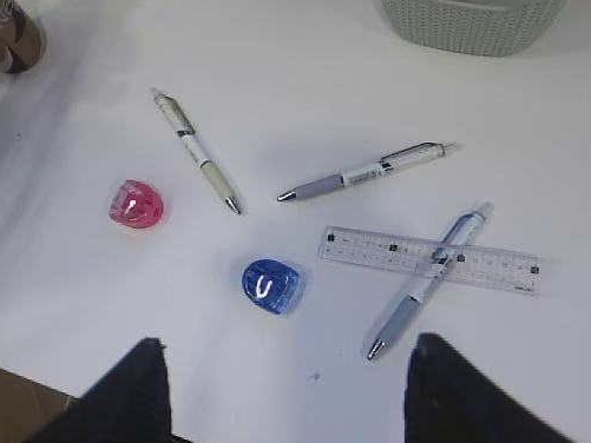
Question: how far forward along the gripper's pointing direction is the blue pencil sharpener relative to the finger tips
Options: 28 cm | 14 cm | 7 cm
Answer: 28 cm

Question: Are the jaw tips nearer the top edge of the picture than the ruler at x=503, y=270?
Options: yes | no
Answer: no

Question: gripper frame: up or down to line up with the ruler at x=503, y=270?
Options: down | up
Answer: down

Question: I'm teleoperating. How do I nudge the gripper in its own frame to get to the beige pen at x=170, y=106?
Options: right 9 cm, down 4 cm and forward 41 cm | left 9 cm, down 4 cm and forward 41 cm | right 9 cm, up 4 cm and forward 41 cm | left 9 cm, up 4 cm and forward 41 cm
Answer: left 9 cm, down 4 cm and forward 41 cm

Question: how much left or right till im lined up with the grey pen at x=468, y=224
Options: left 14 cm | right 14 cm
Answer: right 14 cm

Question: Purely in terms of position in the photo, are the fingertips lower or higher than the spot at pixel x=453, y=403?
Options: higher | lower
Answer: higher

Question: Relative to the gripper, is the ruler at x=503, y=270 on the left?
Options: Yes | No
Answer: No

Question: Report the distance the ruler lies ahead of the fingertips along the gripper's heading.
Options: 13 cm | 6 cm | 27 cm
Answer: 27 cm

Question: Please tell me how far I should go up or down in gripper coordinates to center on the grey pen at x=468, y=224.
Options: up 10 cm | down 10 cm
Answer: down 10 cm

